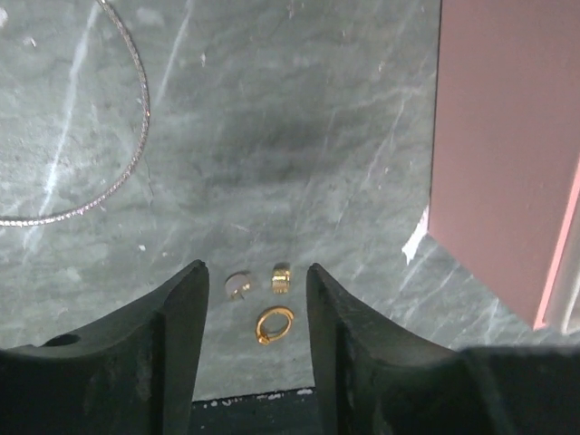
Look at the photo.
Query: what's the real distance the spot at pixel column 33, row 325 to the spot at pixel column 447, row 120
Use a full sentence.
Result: The distance of the spot at pixel column 33, row 325 from the spot at pixel column 447, row 120 is about 22.2 cm.
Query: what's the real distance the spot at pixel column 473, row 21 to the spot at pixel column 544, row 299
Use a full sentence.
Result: The distance of the spot at pixel column 473, row 21 from the spot at pixel column 544, row 299 is about 11.0 cm.
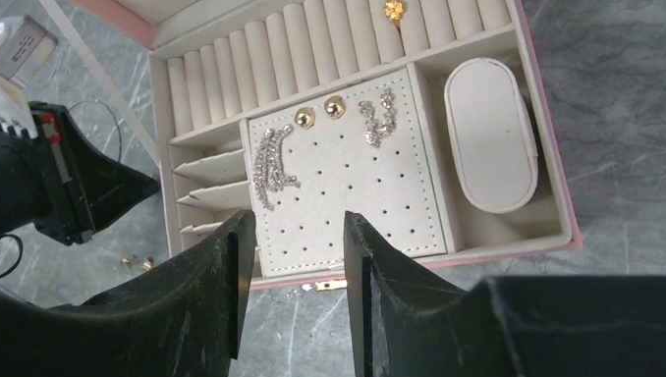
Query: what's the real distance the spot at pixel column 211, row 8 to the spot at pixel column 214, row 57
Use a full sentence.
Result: The distance of the spot at pixel column 211, row 8 from the spot at pixel column 214, row 57 is about 3.2 cm.
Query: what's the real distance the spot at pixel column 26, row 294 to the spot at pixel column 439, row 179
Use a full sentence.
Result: The distance of the spot at pixel column 26, row 294 from the spot at pixel column 439, row 179 is about 49.8 cm.
